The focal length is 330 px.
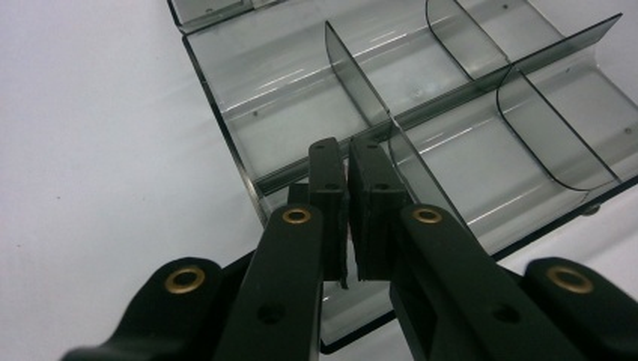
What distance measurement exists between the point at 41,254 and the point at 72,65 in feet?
0.352

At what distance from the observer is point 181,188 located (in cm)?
15.2

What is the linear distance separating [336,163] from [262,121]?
3.01 inches

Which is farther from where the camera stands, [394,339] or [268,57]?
[268,57]

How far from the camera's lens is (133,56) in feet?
0.602

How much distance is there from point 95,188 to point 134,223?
0.093ft

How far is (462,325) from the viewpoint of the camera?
5.1 centimetres

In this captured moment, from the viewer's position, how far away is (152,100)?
0.562 feet

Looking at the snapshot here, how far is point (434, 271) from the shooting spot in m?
0.061

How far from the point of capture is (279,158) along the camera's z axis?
0.155m

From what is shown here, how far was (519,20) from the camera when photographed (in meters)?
0.180

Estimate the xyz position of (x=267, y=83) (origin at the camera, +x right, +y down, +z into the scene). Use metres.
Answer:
(-0.027, -0.050, 0.168)

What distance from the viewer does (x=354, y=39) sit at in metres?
0.174

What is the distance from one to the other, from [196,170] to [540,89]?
173 mm

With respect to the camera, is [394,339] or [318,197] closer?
[318,197]

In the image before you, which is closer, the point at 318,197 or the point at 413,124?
the point at 318,197

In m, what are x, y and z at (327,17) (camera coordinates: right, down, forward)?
(0.004, -0.085, 0.170)
